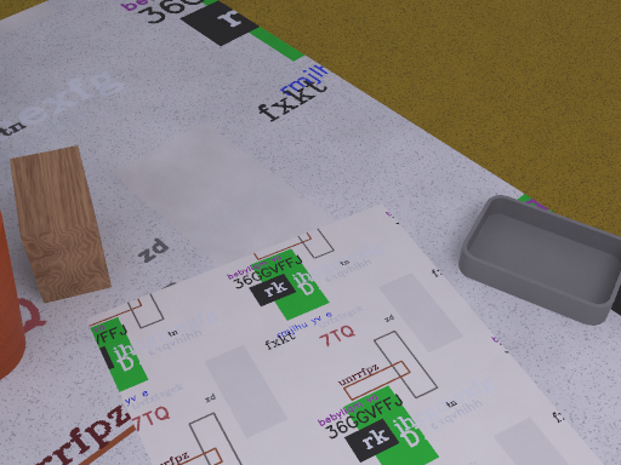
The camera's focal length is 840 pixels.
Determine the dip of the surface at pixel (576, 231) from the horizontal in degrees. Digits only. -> 89
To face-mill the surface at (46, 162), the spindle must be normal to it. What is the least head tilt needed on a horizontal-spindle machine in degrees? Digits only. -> 90
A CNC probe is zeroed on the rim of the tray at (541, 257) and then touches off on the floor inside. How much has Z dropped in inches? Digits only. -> 0.6
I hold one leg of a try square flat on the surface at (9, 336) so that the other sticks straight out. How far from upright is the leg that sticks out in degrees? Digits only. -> 83
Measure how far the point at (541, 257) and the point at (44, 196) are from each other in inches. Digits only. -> 12.2
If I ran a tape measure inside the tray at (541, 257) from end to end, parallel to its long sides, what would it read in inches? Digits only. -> 3.6
